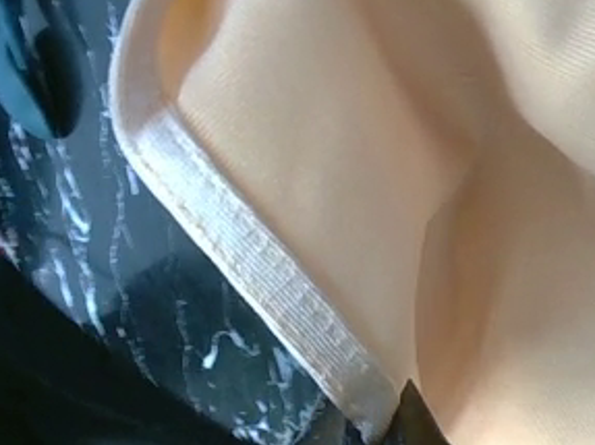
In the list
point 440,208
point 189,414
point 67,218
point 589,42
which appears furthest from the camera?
point 67,218

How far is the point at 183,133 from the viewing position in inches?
4.59

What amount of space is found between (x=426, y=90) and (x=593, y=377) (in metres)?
0.056

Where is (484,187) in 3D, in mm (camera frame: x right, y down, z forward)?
(31, -6, 134)

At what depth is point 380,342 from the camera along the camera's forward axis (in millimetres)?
118

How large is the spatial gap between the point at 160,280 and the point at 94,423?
108 millimetres

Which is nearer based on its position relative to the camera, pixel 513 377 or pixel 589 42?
pixel 589 42

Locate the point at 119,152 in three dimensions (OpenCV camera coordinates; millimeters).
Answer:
(-62, -24, 296)

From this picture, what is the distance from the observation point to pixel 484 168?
13.3cm

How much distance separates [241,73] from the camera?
4.61 inches

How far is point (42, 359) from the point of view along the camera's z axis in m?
0.189

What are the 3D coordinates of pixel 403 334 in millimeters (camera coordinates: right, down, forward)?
(16, 17, 124)

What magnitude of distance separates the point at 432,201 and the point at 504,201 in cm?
1.2

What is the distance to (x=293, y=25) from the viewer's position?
0.119m

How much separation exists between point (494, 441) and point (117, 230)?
0.688 ft

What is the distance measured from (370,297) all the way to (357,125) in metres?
0.026

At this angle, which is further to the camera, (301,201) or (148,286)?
(148,286)

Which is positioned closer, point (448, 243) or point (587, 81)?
point (587, 81)

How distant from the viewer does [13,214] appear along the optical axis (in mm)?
452

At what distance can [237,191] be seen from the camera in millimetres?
115

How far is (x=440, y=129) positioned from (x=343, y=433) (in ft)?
0.170

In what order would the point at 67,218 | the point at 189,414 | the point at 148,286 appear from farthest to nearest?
the point at 67,218 → the point at 148,286 → the point at 189,414

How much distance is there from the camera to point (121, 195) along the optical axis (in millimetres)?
310
